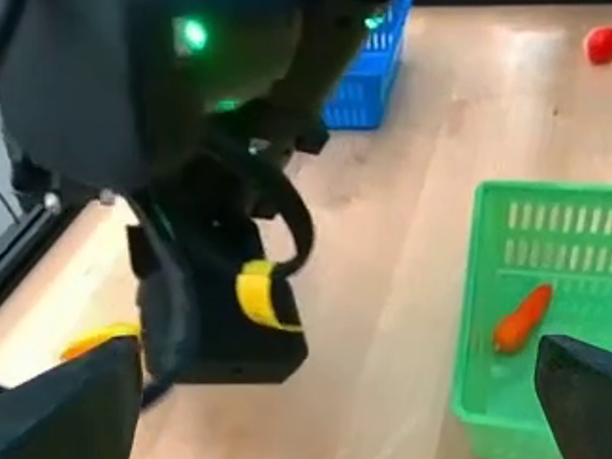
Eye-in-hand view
1. Pick the nearer of the point at (590,364) and the point at (477,175). Answer in a sentence.
The closer one is the point at (590,364).
2. Pick the nearer of the point at (200,222) and the point at (373,298). Answer in a sentence.
The closer one is the point at (200,222).
3. Pick the nearer of the point at (81,70) and the point at (599,68). Answer in a sentence.
The closer one is the point at (81,70).
4. Distance of the point at (283,294) from the lens? Tell me briefly.
Close to 23.0 cm.
5. Measure the point at (590,364) to the point at (200,222), straight line. Tell me briefly.
Estimated: 16.9 cm.
